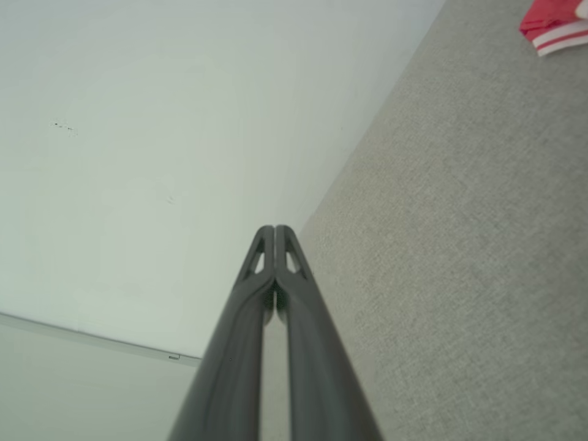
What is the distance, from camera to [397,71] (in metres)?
0.566

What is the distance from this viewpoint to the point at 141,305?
3.043 ft

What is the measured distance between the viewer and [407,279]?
0.232m

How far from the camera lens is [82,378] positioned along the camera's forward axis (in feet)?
3.034

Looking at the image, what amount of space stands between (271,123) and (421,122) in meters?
0.384

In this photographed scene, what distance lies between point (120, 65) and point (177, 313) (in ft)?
2.396

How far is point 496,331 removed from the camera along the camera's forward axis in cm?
16.3

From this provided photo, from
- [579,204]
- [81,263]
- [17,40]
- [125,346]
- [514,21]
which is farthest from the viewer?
[125,346]

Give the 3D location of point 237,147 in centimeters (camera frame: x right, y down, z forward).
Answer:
(-12.3, -15.9, 64.0)

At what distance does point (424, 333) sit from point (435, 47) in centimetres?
28.3

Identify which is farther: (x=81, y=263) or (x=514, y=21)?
(x=81, y=263)

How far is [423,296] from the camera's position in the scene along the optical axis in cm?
21.3

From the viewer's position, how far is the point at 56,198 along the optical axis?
0.697 meters

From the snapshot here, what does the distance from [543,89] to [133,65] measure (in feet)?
2.026

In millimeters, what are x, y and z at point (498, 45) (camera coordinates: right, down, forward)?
(154, -132, 228)

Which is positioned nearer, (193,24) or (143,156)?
(193,24)

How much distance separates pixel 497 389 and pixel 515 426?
0.017 m

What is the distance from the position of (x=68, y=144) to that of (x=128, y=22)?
302 millimetres

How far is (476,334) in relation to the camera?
0.563 ft

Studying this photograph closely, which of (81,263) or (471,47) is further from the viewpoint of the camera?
(81,263)

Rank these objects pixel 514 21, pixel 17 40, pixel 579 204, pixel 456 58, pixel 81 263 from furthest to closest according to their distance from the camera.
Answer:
1. pixel 81 263
2. pixel 17 40
3. pixel 456 58
4. pixel 514 21
5. pixel 579 204

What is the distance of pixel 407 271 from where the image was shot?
0.235 m

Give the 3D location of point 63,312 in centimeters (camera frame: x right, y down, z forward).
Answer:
(-77.2, 31.0, 93.4)
